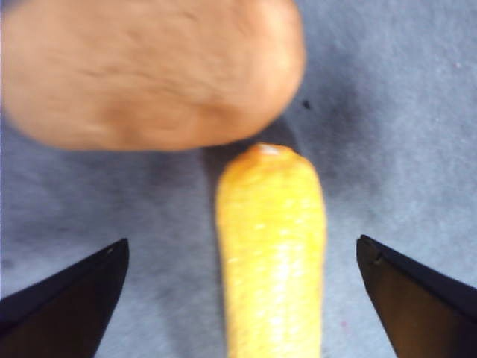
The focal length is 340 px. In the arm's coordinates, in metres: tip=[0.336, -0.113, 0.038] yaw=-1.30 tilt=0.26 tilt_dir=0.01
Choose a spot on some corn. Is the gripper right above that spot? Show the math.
Corn: pixel (272, 254)
Going straight down, the gripper lands at: (243, 247)
Gap right in the picture: about 0.009 m
Gap up in the picture: about 0.002 m
Picture right, in the arm's axes = (cos(yaw), sin(yaw)) = (cos(-1.30), sin(-1.30)) = (0.267, -0.964)
Picture up, in the arm's axes = (-sin(yaw), cos(yaw)) = (0.964, 0.267)
Move = gap right * picture right + gap up * picture up = 0.009 * (0.267, -0.964) + 0.002 * (0.964, 0.267) = (0.004, -0.008) m
Goal = tip + move = (0.336, -0.113) + (0.004, -0.008) = (0.340, -0.121) m
Distance to move = sqrt(0.004^2 + (-0.008)^2) = 0.009 m
Lined up (within 0.02 m)? 0.009 < 0.02, so yes
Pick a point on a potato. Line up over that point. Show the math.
Potato: pixel (150, 71)
Going straight down, the gripper lands at: (243, 247)
Gap right in the picture: about -0.028 m
Gap up in the picture: about 0.061 m
Picture right, in the arm's axes = (cos(yaw), sin(yaw)) = (cos(-1.30), sin(-1.30)) = (0.267, -0.964)
Picture up, in the arm's axes = (-sin(yaw), cos(yaw)) = (0.964, 0.267)
Move = gap right * picture right + gap up * picture up = -0.028 * (0.267, -0.964) + 0.061 * (0.964, 0.267) = (0.051, 0.043) m
Goal = tip + move = (0.336, -0.113) + (0.051, 0.043) = (0.387, -0.070) m
Distance to move = sqrt(0.051^2 + 0.043^2) = 0.067 m
Lined up before the move (within 0.02 m)? 0.067 >= 0.02, so no
